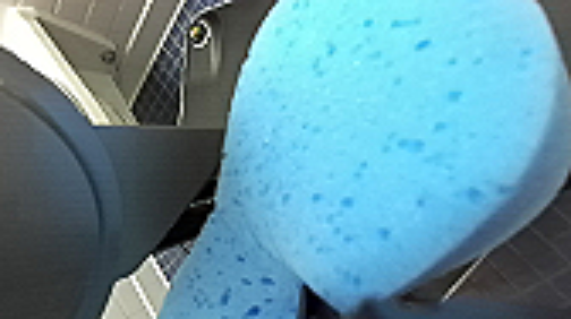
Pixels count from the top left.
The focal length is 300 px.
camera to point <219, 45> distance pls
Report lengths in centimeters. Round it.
57
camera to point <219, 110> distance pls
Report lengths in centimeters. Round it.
56
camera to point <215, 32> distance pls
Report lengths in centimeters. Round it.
57
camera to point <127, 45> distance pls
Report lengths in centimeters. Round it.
96
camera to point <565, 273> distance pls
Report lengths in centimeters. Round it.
54
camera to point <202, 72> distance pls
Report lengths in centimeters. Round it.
59
